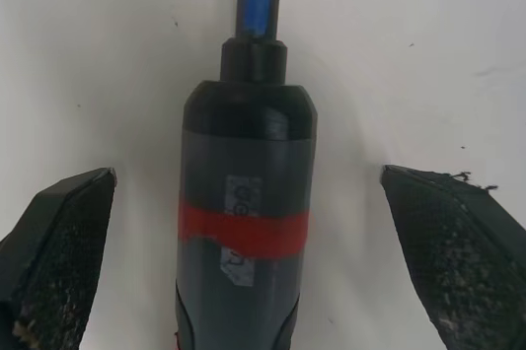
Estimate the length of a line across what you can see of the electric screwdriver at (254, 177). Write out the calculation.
Real size ≈ 3.0 cm
Endpoints: (181, 174), (310, 180)
Size in the image = √((310 − 181)² + (180 − 174)²) = 129 px
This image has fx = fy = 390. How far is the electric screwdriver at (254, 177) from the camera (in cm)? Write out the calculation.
Distance = focal length × real size / size in the image = 390 × 3.0 / 129 = 9.1 cm
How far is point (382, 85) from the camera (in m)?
0.108
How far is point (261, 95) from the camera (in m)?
0.084
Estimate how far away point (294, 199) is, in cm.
8.6
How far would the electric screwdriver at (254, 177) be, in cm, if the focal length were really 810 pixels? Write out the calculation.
Distance = focal length × real size / size in the image = 810 × 3.0 / 129 = 18.8 cm
